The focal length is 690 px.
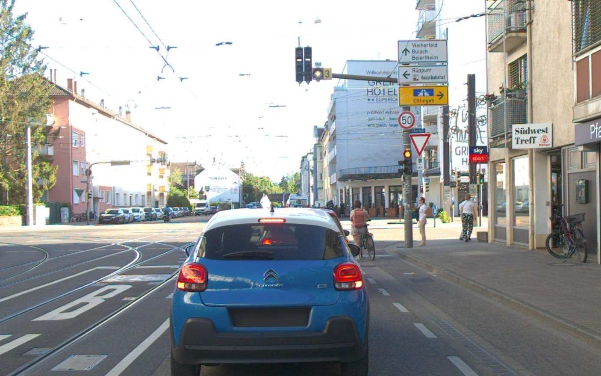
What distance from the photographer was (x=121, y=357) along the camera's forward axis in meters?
7.04

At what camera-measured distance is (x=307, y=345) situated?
545cm

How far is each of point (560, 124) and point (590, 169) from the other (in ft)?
5.93

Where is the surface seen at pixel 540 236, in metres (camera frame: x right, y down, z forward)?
(6.56, 1.26, 18.51)

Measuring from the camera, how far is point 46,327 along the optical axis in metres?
8.91

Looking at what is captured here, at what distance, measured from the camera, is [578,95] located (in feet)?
47.1

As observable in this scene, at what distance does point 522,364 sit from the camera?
6.60m

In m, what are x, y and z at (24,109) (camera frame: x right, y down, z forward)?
(-27.21, -7.37, 70.32)

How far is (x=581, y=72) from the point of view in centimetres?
1414

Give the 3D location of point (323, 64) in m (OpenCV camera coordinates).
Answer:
(0.78, -3.93, 23.27)

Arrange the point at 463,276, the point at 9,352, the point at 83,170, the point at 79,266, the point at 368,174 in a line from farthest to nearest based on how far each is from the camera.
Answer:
the point at 83,170
the point at 368,174
the point at 79,266
the point at 463,276
the point at 9,352

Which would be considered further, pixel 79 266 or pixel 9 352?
pixel 79 266

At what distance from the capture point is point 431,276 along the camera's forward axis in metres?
14.9

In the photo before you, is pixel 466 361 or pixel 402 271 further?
pixel 402 271

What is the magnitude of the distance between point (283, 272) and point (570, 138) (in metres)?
12.6

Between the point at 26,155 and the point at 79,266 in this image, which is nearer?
the point at 79,266

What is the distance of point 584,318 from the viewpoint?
824 cm

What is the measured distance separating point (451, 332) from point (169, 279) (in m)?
7.62

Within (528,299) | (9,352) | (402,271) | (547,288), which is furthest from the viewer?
(402,271)

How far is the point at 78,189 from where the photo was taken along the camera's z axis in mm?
72385

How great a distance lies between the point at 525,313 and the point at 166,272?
894 cm

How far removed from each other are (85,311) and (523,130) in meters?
11.9

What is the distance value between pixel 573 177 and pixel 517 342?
9.91 meters
